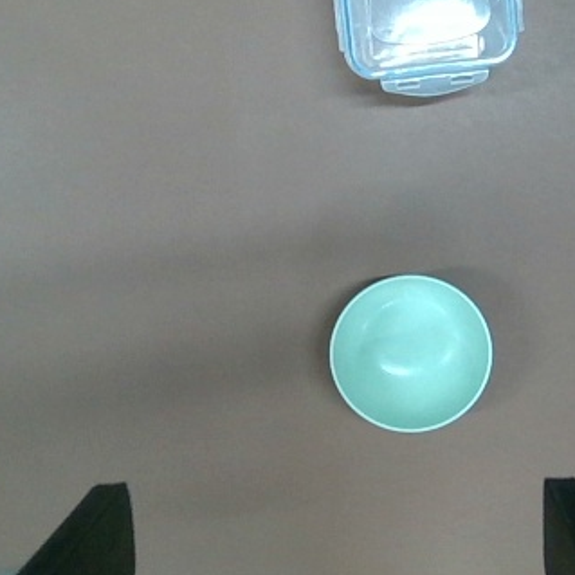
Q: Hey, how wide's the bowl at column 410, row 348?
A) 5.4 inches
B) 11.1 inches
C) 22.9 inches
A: A
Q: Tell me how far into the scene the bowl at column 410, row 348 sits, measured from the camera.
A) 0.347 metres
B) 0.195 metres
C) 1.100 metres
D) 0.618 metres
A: D
